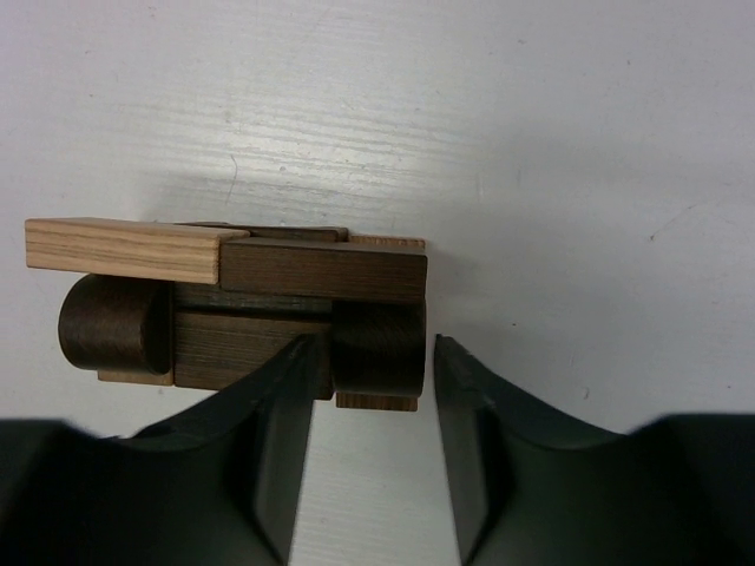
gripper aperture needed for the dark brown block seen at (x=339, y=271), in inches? 0.6 in
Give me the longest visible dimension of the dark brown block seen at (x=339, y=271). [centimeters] 5.8 cm
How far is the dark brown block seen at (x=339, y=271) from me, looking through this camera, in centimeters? 13.1 cm
